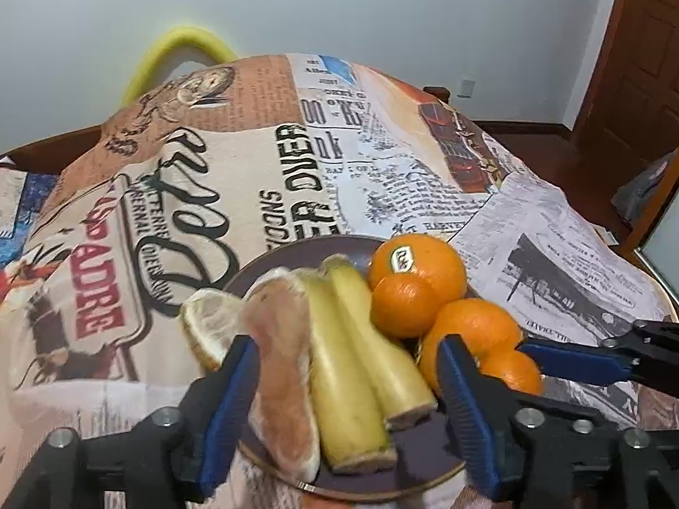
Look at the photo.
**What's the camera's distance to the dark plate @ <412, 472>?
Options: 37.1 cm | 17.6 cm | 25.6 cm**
17.6 cm

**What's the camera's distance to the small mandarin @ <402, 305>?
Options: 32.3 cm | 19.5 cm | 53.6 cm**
19.5 cm

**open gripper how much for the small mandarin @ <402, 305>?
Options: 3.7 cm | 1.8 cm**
3.7 cm

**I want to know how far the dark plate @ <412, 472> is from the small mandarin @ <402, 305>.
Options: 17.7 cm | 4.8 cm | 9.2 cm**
9.2 cm

